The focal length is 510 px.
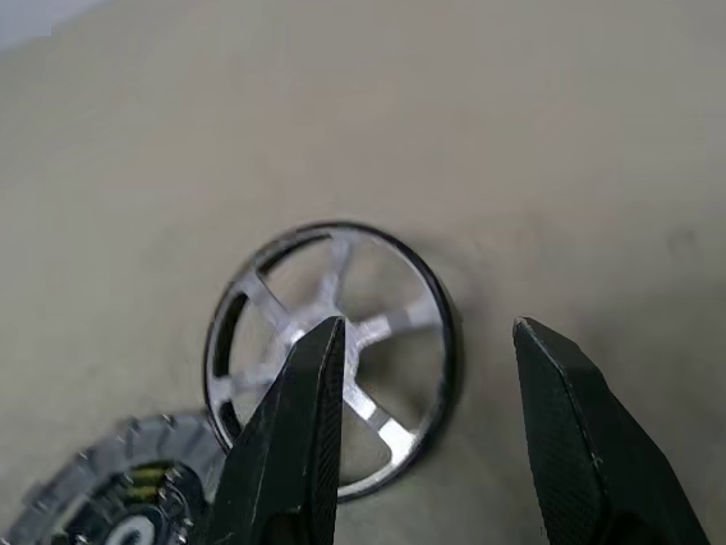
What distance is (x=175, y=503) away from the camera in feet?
0.503

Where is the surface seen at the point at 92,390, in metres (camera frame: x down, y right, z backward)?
(0.048, -0.111, -0.208)

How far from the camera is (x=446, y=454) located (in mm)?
121

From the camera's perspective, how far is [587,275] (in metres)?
0.135

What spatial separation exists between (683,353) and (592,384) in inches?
2.12

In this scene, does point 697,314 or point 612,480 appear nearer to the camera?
point 612,480

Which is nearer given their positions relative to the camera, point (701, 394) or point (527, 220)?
point (701, 394)

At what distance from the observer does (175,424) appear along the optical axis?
0.560 ft

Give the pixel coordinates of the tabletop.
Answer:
(545, 122)

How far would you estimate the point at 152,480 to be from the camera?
0.162 m

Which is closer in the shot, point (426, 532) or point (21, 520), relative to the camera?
point (426, 532)

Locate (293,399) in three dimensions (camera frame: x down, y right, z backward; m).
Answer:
(0.018, -0.010, -0.074)

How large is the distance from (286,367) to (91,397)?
0.163 m

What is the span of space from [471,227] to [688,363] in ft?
0.237

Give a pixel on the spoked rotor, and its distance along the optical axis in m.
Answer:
(381, 329), 0.137 m

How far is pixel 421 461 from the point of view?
12.3 cm

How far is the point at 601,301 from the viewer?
0.422ft

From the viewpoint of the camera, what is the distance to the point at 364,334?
5.44 inches

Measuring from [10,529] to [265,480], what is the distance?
0.175 metres
